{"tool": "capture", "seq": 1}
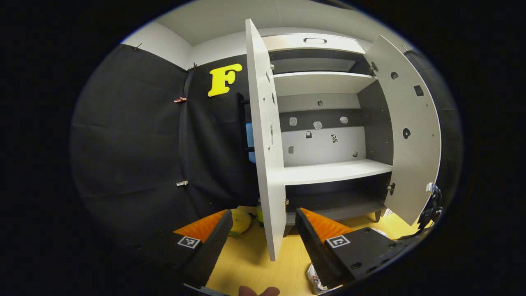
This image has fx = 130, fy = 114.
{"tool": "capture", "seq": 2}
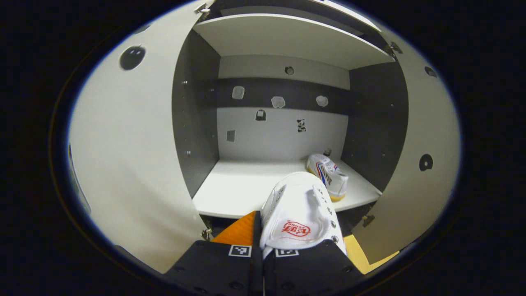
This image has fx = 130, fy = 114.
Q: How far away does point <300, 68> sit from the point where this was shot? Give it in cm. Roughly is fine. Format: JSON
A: {"estimate_cm": 36}
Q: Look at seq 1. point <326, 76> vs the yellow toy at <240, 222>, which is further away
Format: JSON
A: {"estimate": "yellow toy at <240, 222>"}
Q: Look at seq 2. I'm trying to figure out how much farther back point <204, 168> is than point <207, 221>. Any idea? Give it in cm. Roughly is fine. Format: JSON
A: {"estimate_cm": 7}
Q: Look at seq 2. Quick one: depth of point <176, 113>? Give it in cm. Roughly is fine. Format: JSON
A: {"estimate_cm": 19}
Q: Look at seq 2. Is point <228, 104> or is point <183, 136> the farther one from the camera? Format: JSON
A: {"estimate": "point <228, 104>"}
